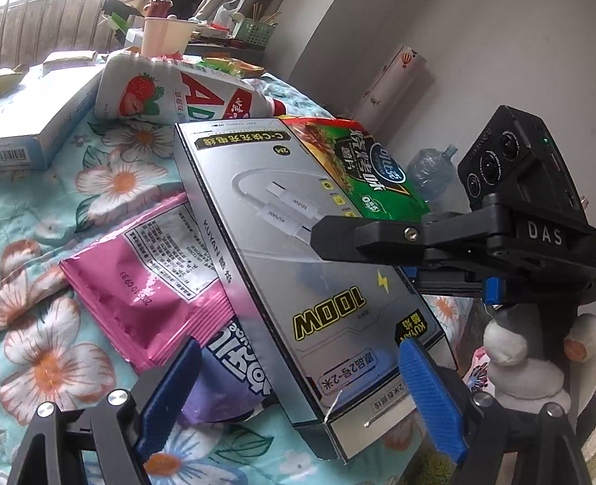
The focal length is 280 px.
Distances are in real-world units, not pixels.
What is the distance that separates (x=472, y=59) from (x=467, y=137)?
0.507 meters

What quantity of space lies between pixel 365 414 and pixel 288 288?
65mm

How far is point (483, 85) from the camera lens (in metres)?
1.196

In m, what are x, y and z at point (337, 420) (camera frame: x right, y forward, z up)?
(0.016, 0.096, -0.071)

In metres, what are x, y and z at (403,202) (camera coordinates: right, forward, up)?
(0.104, 0.264, 0.041)

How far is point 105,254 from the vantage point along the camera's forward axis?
0.385ft

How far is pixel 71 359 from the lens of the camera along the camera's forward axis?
0.090 meters

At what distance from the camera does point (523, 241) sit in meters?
0.066

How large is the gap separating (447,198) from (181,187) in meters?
1.760

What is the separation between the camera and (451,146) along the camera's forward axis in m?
1.352

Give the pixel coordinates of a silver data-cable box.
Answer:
(296,271)

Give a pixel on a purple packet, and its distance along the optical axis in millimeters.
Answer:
(228, 385), 110 millimeters

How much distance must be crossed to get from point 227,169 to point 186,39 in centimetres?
26.6

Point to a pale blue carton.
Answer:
(39, 128)

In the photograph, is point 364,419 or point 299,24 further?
point 299,24

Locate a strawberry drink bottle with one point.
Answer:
[168, 95]

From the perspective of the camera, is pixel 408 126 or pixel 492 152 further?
pixel 408 126

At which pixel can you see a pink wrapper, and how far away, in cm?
[158,280], 12.5 cm

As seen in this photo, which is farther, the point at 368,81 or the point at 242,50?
the point at 368,81

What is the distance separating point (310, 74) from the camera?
52.74 inches

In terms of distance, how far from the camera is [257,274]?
0.400 ft

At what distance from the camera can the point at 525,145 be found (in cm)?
10.1

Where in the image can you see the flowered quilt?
[21, 372]
